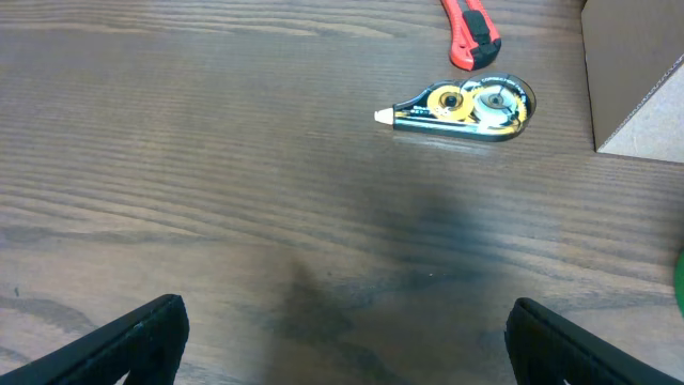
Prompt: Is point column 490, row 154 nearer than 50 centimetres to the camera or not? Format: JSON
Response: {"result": true}

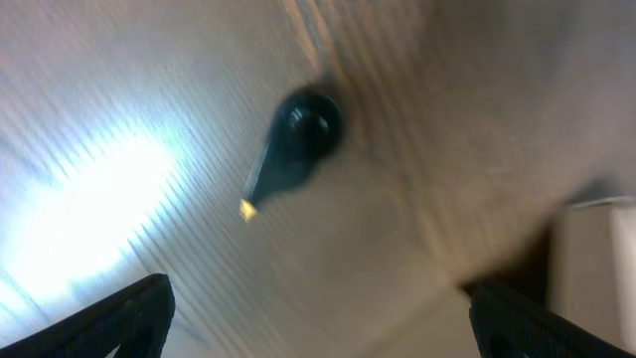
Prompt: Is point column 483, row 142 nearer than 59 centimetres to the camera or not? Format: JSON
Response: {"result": true}

